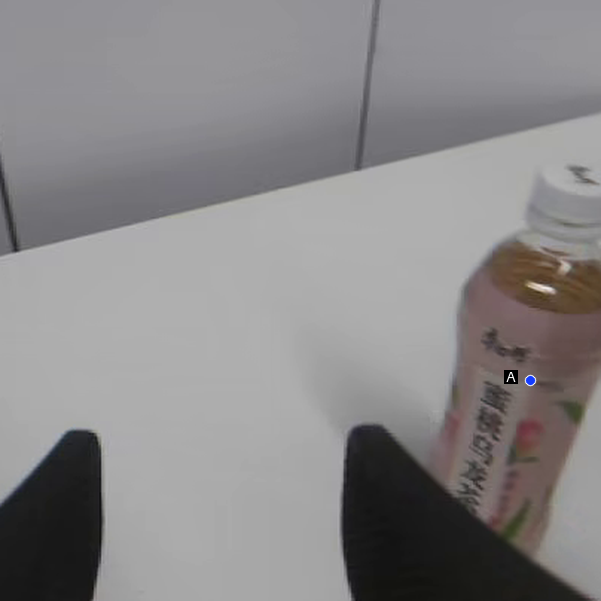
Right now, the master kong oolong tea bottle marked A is 220 millimetres from the gripper tips.
